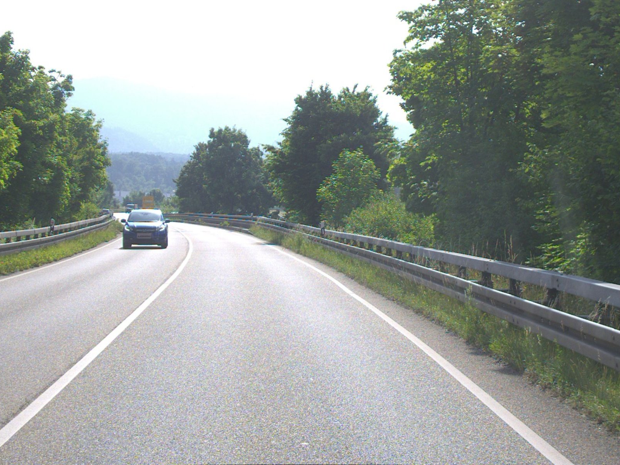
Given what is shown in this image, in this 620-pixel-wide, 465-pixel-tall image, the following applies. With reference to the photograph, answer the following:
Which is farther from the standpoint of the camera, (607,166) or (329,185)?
(329,185)

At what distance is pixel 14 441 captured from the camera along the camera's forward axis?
9424 millimetres

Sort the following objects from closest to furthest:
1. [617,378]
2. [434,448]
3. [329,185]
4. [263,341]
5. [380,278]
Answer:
1. [434,448]
2. [617,378]
3. [263,341]
4. [380,278]
5. [329,185]

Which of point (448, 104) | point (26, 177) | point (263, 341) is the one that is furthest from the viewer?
point (26, 177)

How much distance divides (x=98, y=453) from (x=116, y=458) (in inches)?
11.7

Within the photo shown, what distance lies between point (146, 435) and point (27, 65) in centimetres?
4133

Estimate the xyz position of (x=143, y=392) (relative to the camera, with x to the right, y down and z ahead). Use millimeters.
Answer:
(-1496, 1422, 11890)

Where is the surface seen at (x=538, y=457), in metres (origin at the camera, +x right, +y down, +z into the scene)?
(1.52, 1.48, 8.84)

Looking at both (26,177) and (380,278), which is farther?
(26,177)

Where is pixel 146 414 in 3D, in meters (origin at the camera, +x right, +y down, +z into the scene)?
(-1.31, 1.45, 10.64)

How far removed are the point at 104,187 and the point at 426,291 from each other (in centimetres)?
5296

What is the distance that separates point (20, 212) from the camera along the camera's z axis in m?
48.8

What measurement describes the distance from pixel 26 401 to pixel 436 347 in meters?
6.01

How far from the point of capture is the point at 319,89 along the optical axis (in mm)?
68430

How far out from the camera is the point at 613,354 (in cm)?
1018

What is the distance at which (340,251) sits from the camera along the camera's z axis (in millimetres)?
42411

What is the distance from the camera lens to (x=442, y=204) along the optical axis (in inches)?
1388

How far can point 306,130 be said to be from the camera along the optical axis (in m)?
67.8

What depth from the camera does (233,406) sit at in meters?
11.1

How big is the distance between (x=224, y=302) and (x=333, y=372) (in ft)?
34.3

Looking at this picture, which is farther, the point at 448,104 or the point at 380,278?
the point at 448,104

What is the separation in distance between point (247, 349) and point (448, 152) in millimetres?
15997

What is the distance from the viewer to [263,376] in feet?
42.9
